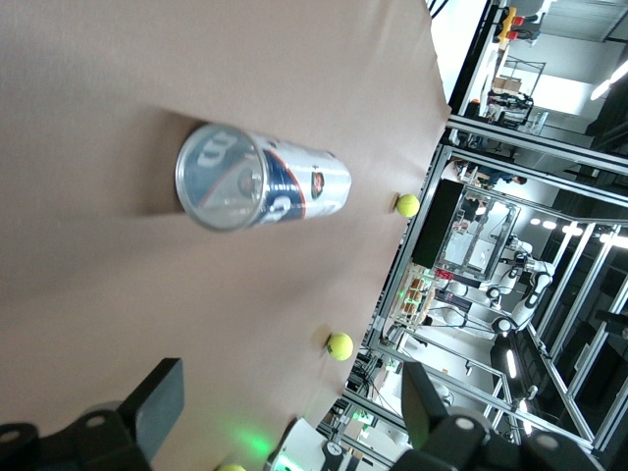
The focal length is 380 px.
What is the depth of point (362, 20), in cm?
47.1
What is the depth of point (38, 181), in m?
0.193
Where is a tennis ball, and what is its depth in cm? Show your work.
Pixel: (339, 343)
Edges: (340, 333), (340, 360)
Size in the image = 360 - 333 = 27 px
Real size ≈ 6.9 cm
Distance = focal length · real size / size in the image = 380 · 6.9 / 27 = 97.1 cm
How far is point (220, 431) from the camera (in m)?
0.537
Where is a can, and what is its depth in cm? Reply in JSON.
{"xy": [240, 179], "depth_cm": 26.4}
